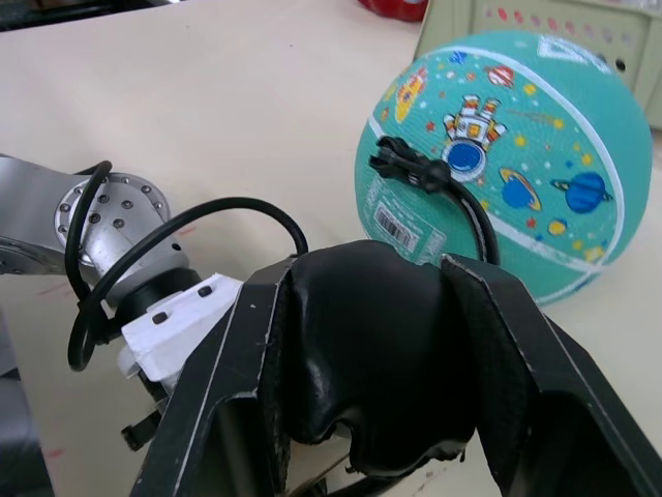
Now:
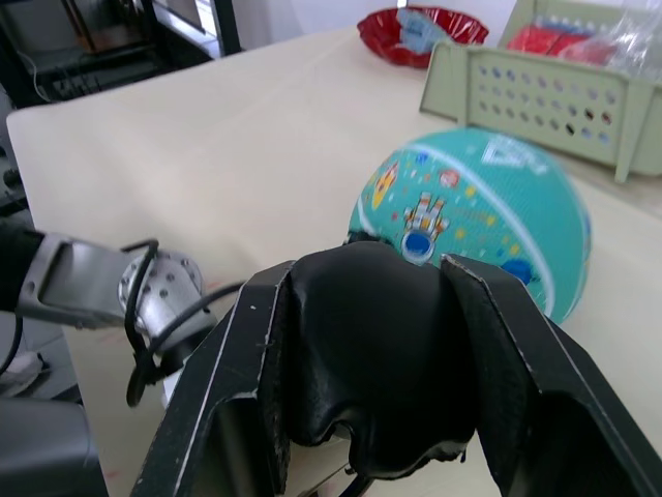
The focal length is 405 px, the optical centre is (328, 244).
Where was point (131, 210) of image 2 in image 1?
[78, 150]
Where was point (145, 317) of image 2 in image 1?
[93, 253]
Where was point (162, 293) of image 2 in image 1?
[117, 223]
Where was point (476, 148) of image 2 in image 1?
[526, 42]
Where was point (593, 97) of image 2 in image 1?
[607, 41]
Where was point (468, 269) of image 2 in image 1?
on the gripper
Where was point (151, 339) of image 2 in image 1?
[100, 279]
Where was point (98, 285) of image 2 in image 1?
[27, 212]
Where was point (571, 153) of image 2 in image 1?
hidden
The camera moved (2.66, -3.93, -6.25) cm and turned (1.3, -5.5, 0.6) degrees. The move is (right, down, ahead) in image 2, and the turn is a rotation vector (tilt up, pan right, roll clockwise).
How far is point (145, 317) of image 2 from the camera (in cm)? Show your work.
Same point in image 1: (93, 253)
Lens distortion: small
Corrected for the turn = (93, 253) rotated by (-1.3, 5.5, -0.6) degrees = (142, 264)
Parallax in y = 264 - 317 = -53 px
Pixels from centre = 264 - 244 = 20 px
Depth = (focal length · move down - pixels from centre · move ahead) / parallax = (405 · (-3.93) - 20 · (-6.25)) / (-53) = (-1591.65 - (-125)) / (-53) = -1466.65 / (-53) = 27.7 cm
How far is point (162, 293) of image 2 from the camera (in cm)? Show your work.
Same point in image 1: (117, 223)
Lens distortion: small
Corrected for the turn = (117, 223) rotated by (-1.3, 5.5, -0.6) degrees = (164, 235)
Parallax in y = 235 - 293 = -58 px
Pixels from centre = 235 - 244 = -9 px
Depth = (focal length · move down - pixels from centre · move ahead) / parallax = (405 · (-3.93) - (-9) · (-6.25)) / (-58) = (-1591.65 - 56.25) / (-58) = -1647.9 / (-58) = 28.4 cm
